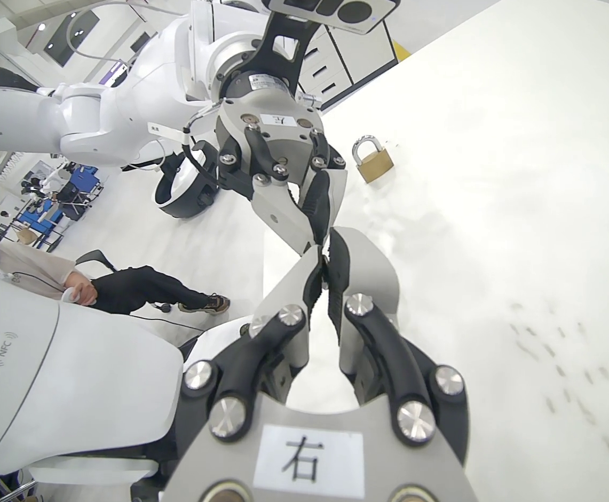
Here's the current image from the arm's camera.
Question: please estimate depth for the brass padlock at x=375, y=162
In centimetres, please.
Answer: 33.6cm

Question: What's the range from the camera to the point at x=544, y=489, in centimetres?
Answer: 13.2cm

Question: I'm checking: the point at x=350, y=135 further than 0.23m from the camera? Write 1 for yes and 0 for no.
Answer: 1

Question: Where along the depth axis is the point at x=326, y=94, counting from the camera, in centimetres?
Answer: 202.2cm

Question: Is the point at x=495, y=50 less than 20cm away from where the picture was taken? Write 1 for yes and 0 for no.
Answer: 0

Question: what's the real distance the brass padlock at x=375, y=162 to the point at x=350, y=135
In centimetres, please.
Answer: 14.0cm

